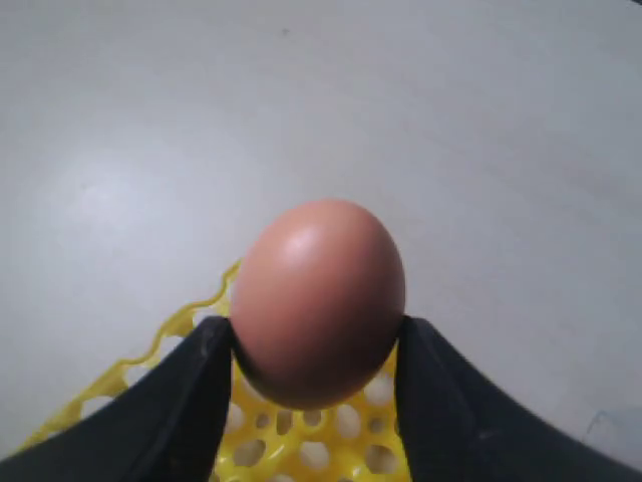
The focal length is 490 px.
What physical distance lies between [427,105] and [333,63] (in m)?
0.086

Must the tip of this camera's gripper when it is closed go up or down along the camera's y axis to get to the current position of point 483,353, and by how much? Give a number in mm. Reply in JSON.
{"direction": "down", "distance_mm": 47}

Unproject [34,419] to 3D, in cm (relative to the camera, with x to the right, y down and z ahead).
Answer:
(-17.4, 12.2, 30.5)

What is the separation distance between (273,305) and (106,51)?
0.407m

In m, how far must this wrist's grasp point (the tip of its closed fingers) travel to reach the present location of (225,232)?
0.239

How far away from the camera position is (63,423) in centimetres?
27.2

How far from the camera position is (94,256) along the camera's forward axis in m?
0.351

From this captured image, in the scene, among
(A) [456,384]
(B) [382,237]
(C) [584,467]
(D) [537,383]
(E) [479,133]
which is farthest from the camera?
(E) [479,133]

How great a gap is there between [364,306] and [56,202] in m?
0.340

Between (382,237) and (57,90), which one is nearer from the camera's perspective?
(382,237)

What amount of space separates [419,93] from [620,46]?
6.12 inches

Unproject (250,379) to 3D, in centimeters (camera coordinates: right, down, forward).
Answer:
(-1.6, 3.6, 11.2)

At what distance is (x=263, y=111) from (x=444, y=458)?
0.350 metres

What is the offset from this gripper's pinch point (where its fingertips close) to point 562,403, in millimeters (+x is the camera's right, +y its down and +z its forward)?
(136, 70, 158)

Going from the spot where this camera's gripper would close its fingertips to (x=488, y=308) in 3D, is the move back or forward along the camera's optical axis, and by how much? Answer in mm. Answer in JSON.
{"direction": "forward", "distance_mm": 185}

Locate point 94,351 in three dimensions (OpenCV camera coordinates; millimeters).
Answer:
(-145, 85, 321)

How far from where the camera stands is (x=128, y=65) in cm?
42.4

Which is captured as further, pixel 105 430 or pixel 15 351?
pixel 15 351

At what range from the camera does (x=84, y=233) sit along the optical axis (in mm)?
359

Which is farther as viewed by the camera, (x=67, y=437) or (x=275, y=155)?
(x=275, y=155)

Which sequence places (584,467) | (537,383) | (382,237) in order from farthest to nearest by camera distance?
(537,383) → (382,237) → (584,467)

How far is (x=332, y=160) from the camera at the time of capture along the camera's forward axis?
0.364 m

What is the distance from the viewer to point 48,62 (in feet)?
1.427

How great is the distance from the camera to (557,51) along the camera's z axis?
38.3 centimetres

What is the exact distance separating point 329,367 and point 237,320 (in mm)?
29

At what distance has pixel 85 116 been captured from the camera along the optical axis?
40.5cm

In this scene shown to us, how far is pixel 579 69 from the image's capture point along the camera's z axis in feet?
1.228
